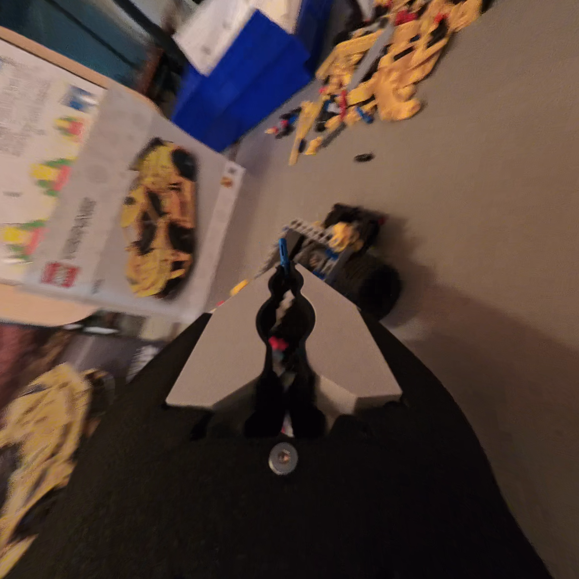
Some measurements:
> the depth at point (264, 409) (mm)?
181 millimetres
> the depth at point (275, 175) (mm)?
333 millimetres
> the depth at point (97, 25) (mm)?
3015 millimetres
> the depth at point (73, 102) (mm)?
324 millimetres
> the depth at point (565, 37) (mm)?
144 millimetres
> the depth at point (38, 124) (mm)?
309 millimetres
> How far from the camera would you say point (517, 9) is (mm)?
168 millimetres
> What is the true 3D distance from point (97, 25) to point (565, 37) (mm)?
4953 millimetres
